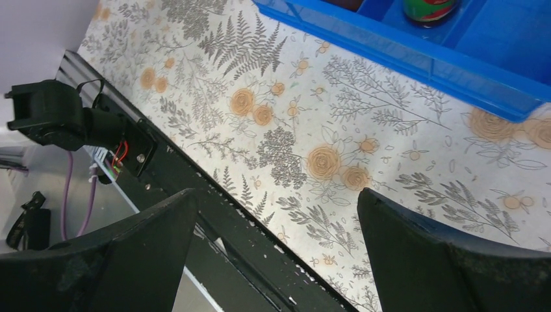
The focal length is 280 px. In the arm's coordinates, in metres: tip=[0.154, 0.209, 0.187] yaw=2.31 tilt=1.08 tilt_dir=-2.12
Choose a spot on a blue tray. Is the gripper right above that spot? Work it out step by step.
Blue tray: at (452, 61)
Going straight down, the gripper lands at: (355, 195)
Error right in the image ~ 0.094 m
Error up in the image ~ 0.096 m
Image right, in the arm's axes = (cos(yaw), sin(yaw)) = (cos(2.31), sin(2.31)) = (-0.674, 0.739)
Image up, in the arm's axes = (-sin(yaw), cos(yaw)) = (-0.739, -0.674)
Move = error right * image right + error up * image up = 0.094 * (-0.674, 0.739) + 0.096 * (-0.739, -0.674) = (-0.134, 0.005) m
Target = tip + move = (0.154, 0.209) + (-0.134, 0.005) = (0.020, 0.214) m
Distance to move = sqrt((-0.134)**2 + 0.005**2) = 0.134 m
Lined up (within 0.02 m)? 0.134 >= 0.02, so no
